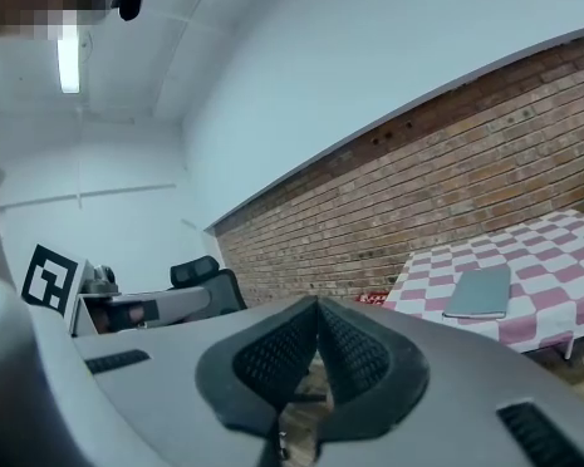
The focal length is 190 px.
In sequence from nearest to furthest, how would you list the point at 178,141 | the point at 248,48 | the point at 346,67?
1. the point at 346,67
2. the point at 248,48
3. the point at 178,141

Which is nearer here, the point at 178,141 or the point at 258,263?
the point at 258,263

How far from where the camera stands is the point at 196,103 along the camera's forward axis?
77.21 inches

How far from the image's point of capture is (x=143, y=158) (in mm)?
2082

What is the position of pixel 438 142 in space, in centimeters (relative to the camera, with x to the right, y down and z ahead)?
(66.7, -40.0, 64.4)

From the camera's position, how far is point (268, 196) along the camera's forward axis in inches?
61.45

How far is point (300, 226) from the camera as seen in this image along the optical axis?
138.6cm

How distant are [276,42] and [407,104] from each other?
107.2 cm

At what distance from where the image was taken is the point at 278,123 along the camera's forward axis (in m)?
1.119

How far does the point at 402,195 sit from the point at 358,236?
14.00 inches

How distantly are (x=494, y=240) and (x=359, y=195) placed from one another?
0.699m

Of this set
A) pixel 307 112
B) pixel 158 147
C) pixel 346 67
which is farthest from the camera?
pixel 158 147

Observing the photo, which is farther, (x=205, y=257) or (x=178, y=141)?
(x=178, y=141)

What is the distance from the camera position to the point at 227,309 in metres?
1.294

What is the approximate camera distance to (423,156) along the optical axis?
2.339 ft

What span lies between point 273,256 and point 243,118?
1.203 m

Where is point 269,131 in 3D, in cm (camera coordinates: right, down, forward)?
(-17.1, -69.6, 119.0)

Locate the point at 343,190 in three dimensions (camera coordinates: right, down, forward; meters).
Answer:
(0.302, -0.253, 1.067)

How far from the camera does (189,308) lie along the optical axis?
0.594 ft

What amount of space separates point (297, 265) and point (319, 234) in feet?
1.228

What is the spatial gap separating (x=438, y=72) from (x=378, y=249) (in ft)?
3.038

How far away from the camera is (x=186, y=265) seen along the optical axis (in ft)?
4.499

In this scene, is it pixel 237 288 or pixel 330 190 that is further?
pixel 237 288
